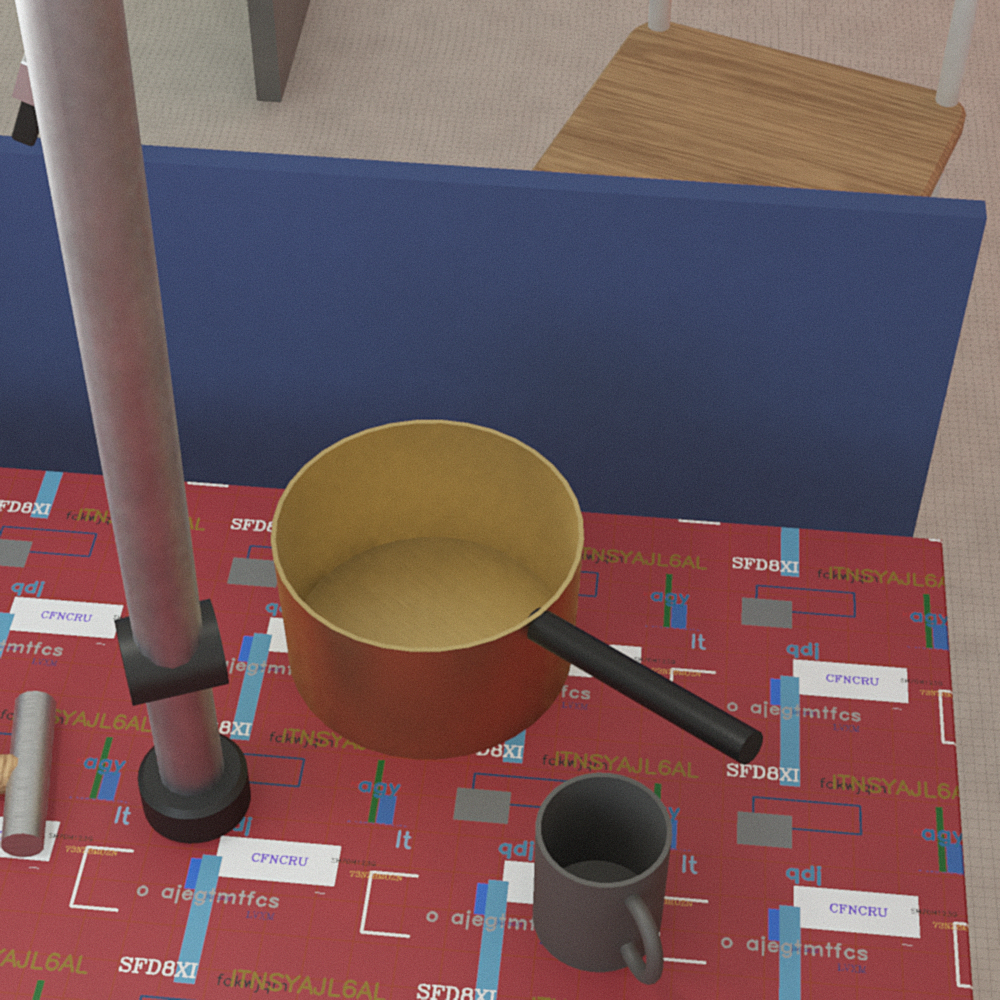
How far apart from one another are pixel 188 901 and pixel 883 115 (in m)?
1.572

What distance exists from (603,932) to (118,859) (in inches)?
12.22

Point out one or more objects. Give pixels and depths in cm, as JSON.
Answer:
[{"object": "hammer", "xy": [27, 775], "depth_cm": 128.1}, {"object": "pot", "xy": [444, 578], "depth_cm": 142.4}]

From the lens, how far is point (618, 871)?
1262 millimetres

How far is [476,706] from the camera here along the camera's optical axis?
1.289m

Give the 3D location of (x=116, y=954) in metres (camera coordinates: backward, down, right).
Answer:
(-1.224, 0.273, -0.230)

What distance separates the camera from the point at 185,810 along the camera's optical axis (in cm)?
125.4

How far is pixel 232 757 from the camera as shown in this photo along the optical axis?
1.281 metres

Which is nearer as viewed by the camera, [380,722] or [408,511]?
[380,722]

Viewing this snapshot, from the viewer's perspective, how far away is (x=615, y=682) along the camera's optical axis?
121.6 cm

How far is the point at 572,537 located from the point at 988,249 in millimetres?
1862

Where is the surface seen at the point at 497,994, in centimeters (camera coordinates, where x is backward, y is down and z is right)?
(-120.8, 29.3, -0.1)

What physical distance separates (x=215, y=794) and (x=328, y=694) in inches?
3.92

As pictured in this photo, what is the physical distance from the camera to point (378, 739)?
1.316m

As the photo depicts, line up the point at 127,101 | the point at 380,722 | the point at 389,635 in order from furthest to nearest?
the point at 389,635, the point at 380,722, the point at 127,101

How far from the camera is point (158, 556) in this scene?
3.495 feet

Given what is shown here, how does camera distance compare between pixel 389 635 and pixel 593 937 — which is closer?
pixel 593 937

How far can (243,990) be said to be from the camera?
3.965 ft
